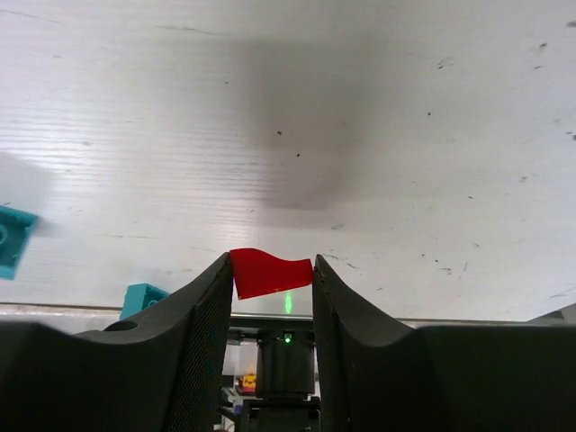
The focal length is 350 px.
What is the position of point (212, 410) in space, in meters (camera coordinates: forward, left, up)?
(0.102, 0.022, -0.055)

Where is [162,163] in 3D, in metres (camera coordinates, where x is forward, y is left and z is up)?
(0.148, 0.053, 0.024)

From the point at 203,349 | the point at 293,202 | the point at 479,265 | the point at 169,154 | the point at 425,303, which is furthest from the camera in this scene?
the point at 425,303

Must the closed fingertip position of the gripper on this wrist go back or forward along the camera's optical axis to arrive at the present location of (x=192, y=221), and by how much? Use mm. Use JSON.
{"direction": "forward", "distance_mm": 42}

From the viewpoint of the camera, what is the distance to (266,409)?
0.322m

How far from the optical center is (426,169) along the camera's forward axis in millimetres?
149

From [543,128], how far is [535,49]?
0.038 m

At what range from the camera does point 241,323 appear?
14.90 inches

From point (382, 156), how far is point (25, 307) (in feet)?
1.207

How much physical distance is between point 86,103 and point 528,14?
137mm

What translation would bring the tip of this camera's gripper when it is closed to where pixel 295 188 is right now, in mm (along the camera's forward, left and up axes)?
(13, -10, 32)

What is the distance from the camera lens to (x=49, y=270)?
25.8 cm

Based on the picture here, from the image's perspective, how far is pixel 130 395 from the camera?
0.056m

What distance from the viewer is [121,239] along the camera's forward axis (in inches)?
8.32

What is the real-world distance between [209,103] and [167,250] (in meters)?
0.130

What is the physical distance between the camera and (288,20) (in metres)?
0.095

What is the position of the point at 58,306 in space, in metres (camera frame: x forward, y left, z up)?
(0.341, 0.225, -0.083)

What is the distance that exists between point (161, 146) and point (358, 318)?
10.2cm

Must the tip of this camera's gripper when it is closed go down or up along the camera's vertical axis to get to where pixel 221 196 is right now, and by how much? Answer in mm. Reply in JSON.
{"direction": "up", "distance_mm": 28}

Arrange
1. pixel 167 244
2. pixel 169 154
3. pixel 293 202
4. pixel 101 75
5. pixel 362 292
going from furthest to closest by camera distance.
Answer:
pixel 362 292, pixel 167 244, pixel 293 202, pixel 169 154, pixel 101 75

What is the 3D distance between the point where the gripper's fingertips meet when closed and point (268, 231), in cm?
5.1

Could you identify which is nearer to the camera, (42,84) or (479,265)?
(42,84)

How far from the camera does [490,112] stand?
0.397ft

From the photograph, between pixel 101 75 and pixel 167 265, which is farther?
pixel 167 265

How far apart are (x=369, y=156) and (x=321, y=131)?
0.96 inches

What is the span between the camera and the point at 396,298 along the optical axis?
302 mm

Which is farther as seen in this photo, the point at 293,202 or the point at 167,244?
the point at 167,244
